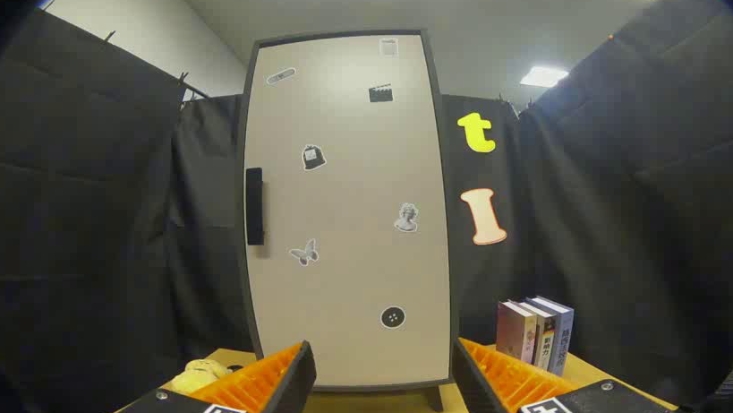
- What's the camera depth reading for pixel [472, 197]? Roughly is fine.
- roughly 121 centimeters
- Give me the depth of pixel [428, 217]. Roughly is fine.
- roughly 43 centimeters
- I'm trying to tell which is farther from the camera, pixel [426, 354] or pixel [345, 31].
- pixel [345, 31]
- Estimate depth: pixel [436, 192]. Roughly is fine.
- roughly 43 centimeters
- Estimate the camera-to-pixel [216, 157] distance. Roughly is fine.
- roughly 127 centimeters
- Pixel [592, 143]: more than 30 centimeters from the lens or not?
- yes
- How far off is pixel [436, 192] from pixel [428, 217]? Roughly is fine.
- roughly 5 centimeters
